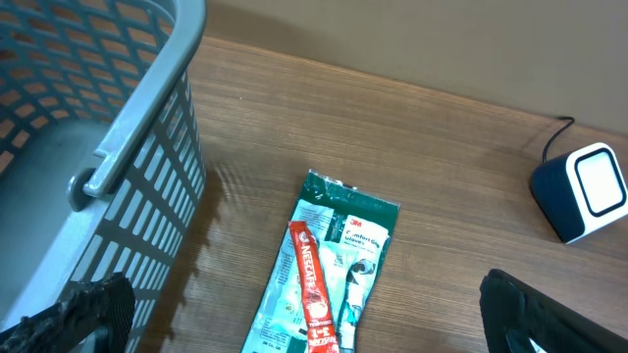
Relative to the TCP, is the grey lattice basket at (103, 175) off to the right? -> No
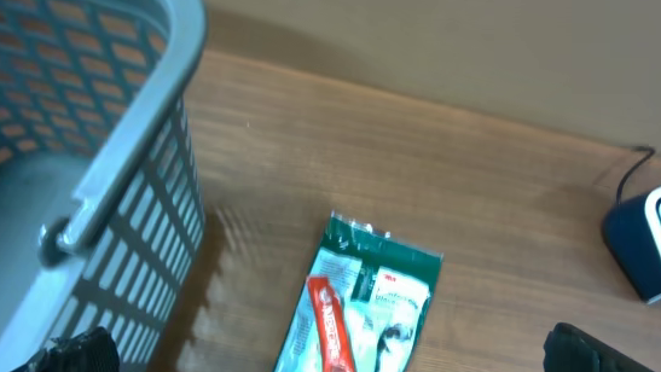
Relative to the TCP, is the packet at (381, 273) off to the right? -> Yes
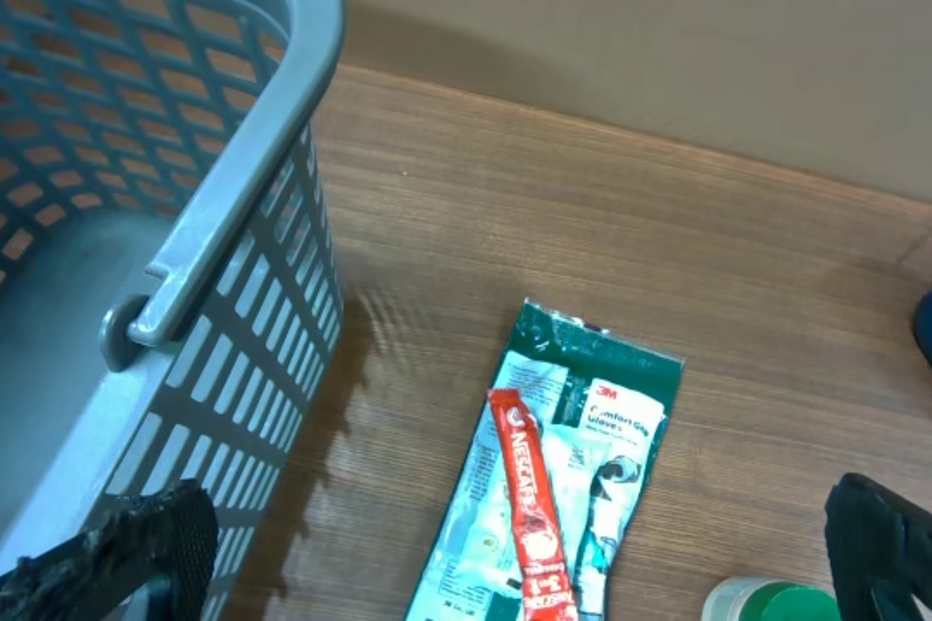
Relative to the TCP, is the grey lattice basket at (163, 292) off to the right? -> No
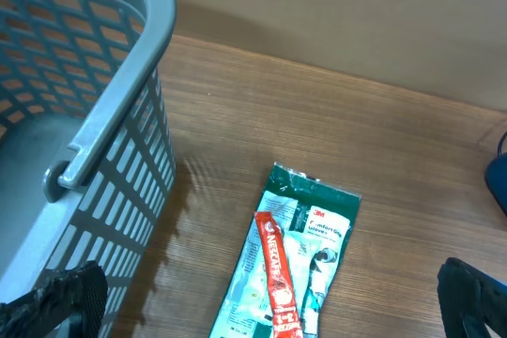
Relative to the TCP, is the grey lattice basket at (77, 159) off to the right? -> No
